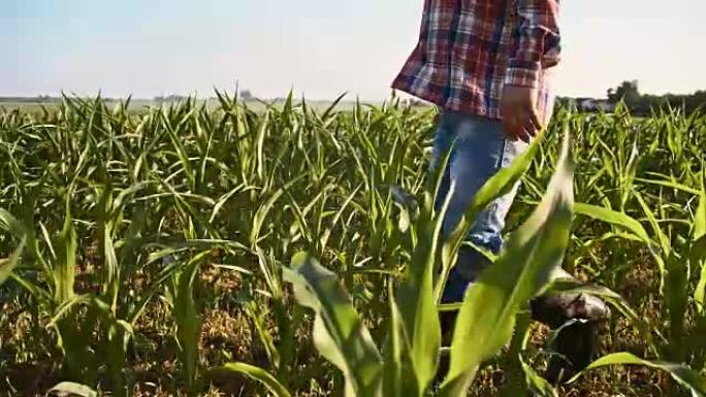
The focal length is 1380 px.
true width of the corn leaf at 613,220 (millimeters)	35
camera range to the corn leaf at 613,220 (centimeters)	352
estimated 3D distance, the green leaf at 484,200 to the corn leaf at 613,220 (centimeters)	64
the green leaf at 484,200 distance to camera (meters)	3.00
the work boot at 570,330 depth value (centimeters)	418
